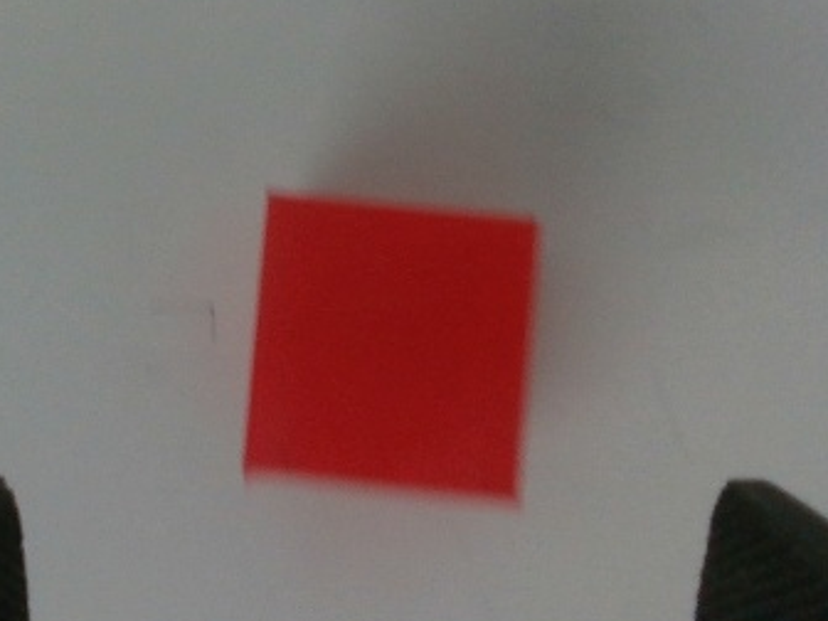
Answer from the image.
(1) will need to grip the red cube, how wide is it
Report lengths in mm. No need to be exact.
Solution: 48 mm.
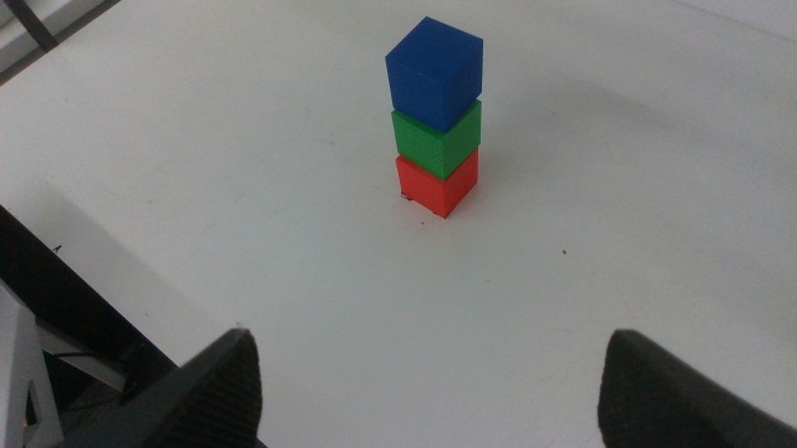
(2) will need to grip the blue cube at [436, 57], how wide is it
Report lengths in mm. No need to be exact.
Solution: 71 mm.
